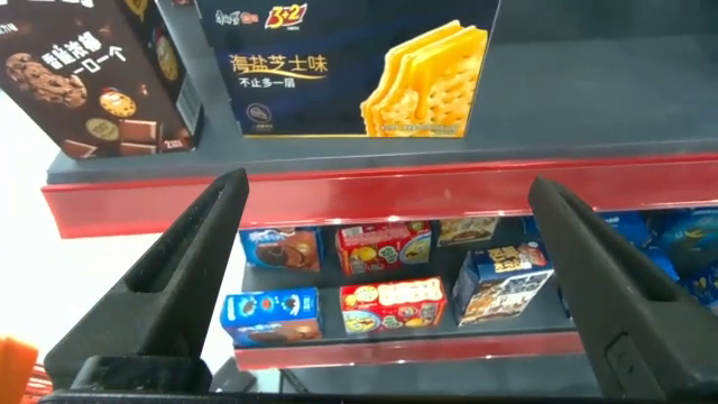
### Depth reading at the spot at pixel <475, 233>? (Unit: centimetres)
About 63.4 cm.

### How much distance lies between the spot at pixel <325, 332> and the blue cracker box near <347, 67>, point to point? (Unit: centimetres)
approx 44.5 cm

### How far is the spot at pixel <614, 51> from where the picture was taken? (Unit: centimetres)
About 32.6 cm.

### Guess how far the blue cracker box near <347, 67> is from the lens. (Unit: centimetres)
20.8 cm.

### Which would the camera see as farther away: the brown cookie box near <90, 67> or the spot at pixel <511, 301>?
The more distant is the spot at pixel <511, 301>.

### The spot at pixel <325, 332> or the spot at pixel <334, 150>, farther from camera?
The spot at pixel <325, 332> is further away.

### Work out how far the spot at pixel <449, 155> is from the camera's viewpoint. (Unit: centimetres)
Somewhere near 24.1 cm.

